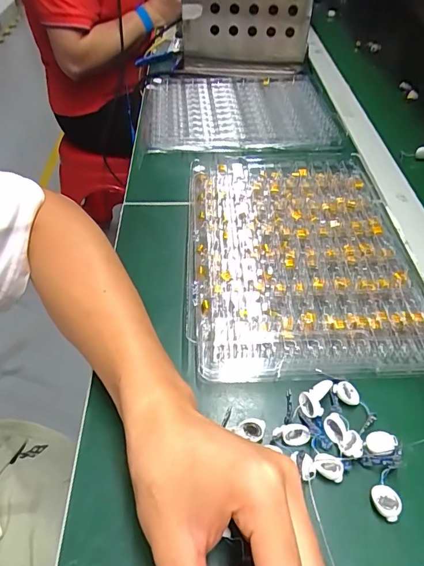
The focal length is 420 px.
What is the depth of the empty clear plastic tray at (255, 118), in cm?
59.9
